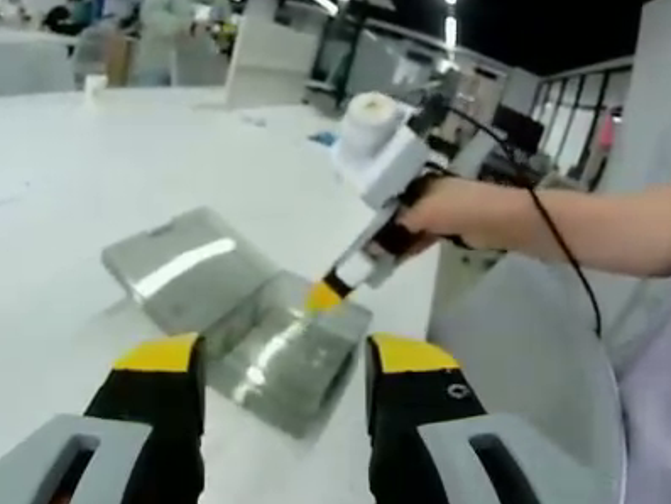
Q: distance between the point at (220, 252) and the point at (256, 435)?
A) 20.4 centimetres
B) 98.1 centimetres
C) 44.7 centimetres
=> A
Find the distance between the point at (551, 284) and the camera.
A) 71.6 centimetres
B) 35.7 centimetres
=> B
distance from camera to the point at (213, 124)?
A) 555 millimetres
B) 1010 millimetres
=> B
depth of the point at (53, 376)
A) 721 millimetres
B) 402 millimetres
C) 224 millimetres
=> C
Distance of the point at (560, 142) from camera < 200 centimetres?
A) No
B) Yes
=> A
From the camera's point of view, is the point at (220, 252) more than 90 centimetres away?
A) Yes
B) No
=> B
